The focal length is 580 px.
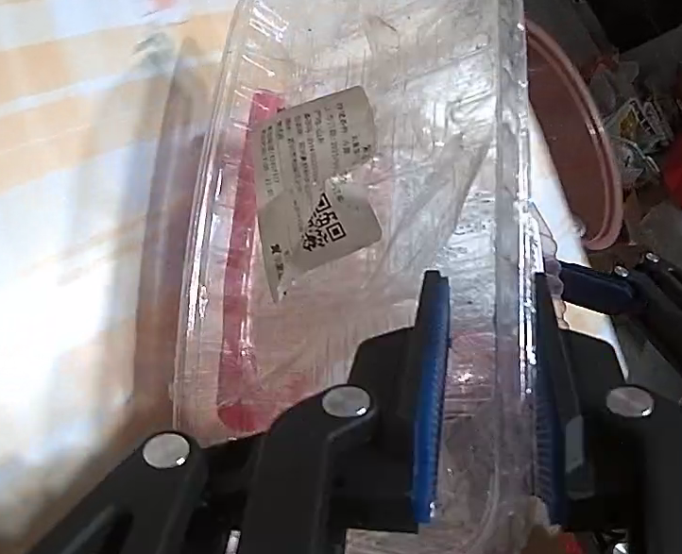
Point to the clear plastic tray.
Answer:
[380,112]

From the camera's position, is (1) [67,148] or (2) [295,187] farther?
(1) [67,148]

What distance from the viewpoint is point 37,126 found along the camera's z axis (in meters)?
0.177

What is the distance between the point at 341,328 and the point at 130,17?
0.509ft

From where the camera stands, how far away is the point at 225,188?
0.171 metres

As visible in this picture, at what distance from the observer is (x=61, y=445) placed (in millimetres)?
161

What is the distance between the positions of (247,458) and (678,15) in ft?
11.095

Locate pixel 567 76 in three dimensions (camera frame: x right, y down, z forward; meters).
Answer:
(0.253, -0.224, 0.592)

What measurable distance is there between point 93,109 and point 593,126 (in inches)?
22.85

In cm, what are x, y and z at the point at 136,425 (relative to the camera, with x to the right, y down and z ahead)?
(-6.8, 5.0, 17.9)

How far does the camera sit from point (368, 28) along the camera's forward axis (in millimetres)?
154

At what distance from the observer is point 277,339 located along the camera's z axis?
159 millimetres

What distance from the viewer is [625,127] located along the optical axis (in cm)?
203.2

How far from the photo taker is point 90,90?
0.193 meters

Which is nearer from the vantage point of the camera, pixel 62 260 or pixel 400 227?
pixel 400 227

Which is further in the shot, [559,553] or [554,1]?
[554,1]

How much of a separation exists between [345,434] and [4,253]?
0.140 m

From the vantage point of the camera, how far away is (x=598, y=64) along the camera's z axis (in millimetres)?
2400
